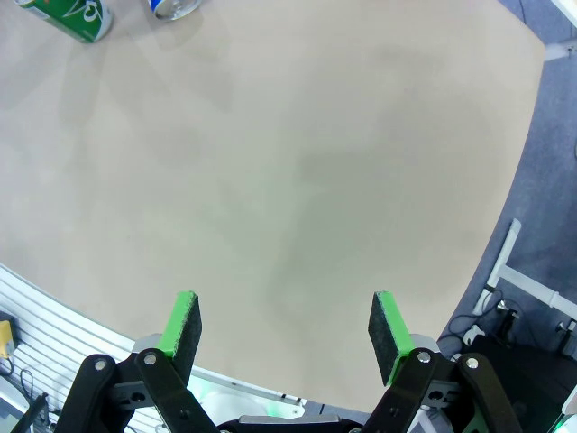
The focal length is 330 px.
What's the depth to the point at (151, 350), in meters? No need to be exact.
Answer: 0.09 m
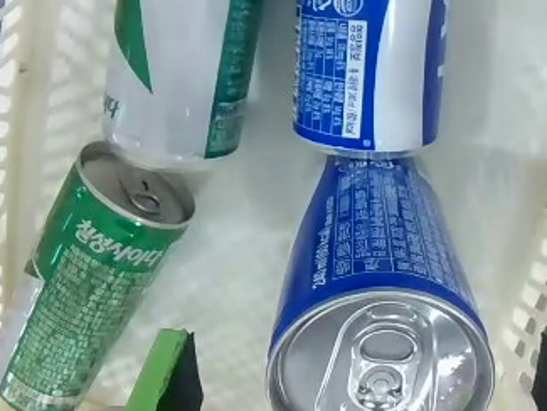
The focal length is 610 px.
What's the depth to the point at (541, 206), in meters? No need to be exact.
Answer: 0.24 m
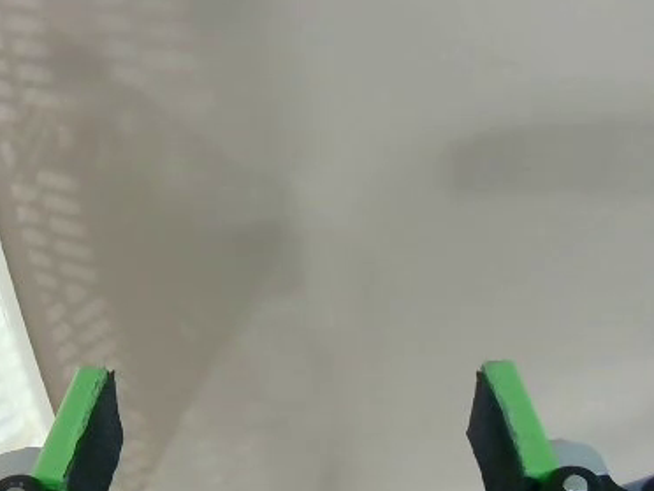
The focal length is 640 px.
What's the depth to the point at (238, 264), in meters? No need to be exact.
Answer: 0.29 m
